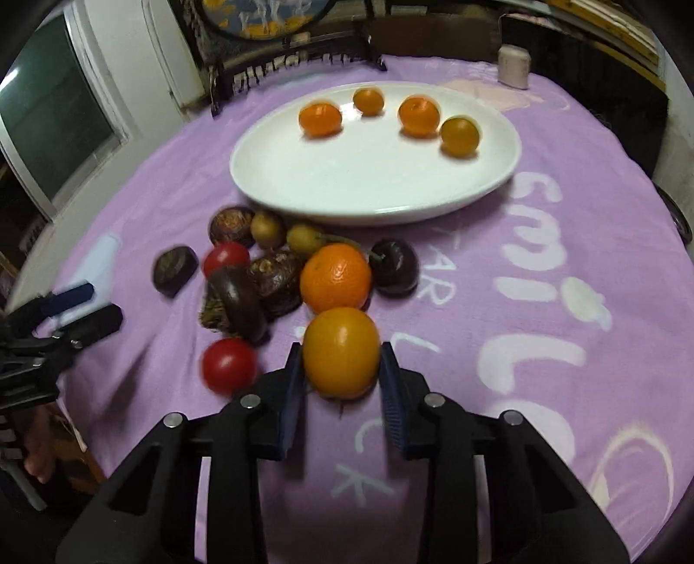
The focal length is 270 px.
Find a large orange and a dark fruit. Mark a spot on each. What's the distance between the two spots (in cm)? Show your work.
Large orange: pixel (336, 277), depth ≈ 12.6 cm
Dark fruit: pixel (396, 273), depth ≈ 12.9 cm
Offset across the image ≈ 2.9 cm
Depth offset = 12.9 - 12.6 = 0.3 cm
Distance = sqrt(offset across the image^2 + depth offset^2) = sqrt(2.9^2 + 0.3^2) = 2.9 cm
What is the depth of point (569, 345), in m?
0.10
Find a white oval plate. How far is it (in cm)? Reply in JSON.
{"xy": [367, 175], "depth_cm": 20.0}
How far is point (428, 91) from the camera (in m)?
0.24
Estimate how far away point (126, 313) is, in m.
0.17
